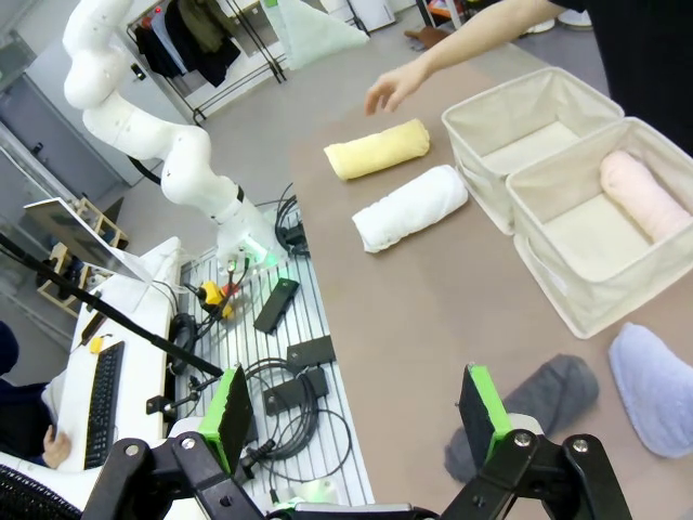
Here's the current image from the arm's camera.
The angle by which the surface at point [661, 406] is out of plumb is 12°.
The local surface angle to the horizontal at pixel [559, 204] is 86°.
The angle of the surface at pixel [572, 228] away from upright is 88°.
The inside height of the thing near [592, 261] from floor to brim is 13.7 centimeters.
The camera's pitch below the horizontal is 45°.
